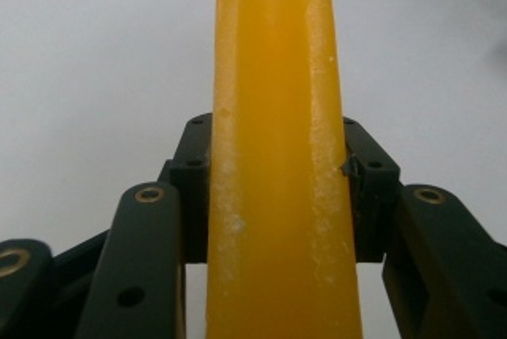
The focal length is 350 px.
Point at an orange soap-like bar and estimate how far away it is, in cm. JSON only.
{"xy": [282, 257], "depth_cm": 7.3}
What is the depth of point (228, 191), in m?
0.078
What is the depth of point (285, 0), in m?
0.098
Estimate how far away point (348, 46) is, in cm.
22.3
